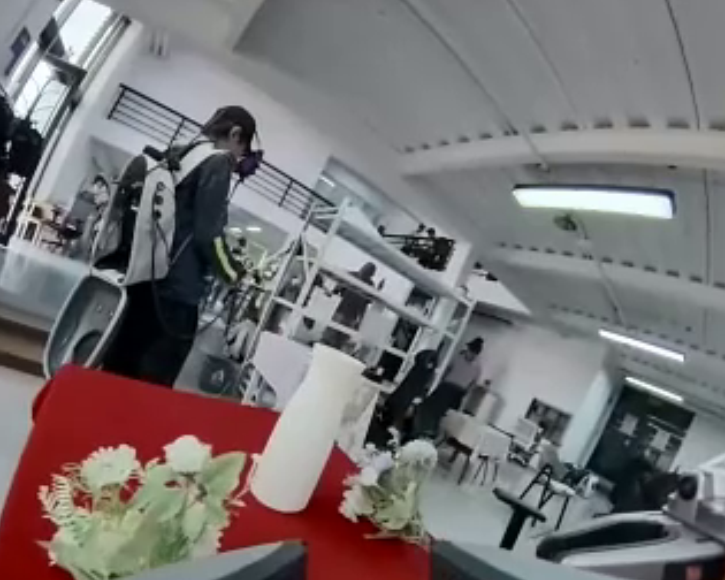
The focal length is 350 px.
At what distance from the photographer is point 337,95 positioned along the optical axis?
10.300 feet

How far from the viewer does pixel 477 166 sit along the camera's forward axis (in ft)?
9.51

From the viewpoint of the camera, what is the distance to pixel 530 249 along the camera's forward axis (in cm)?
427.5

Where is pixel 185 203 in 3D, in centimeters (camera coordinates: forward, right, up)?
(125.8, -65.3, 34.1)

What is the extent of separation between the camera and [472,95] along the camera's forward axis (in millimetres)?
2407

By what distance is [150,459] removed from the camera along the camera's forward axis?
0.41 metres

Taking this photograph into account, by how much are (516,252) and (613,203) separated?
240.3 centimetres

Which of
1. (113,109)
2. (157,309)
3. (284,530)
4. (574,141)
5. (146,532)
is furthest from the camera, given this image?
(113,109)

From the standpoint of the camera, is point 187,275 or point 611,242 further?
point 611,242

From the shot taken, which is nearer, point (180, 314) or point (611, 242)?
point (180, 314)

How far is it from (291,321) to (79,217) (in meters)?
5.21

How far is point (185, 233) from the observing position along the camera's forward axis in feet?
4.16

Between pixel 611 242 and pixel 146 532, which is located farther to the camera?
pixel 611 242

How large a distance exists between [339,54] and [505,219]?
7.998 feet

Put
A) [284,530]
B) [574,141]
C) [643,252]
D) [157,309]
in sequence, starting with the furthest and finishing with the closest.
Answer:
[643,252] > [574,141] > [157,309] > [284,530]

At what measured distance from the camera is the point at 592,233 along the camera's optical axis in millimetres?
3139

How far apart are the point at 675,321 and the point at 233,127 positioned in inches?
196.60

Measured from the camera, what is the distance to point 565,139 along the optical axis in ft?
7.16

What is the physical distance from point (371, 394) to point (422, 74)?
2.31 meters

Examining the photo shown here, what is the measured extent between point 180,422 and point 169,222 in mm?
876

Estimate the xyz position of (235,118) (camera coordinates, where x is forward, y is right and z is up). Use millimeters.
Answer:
(1422, -523, 734)

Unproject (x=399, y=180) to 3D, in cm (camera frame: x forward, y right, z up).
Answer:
(378.9, 38.5, 118.3)

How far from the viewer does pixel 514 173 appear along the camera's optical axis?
2993mm
